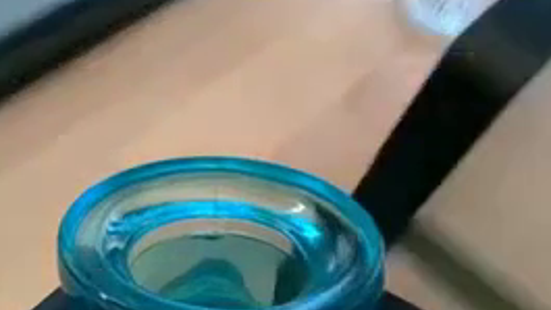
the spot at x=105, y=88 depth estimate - 12.1 in
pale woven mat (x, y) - not found
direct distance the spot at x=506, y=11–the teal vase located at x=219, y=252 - 2.1 in
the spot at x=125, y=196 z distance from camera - 4.0 in
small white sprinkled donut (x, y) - small white sprinkled donut not found
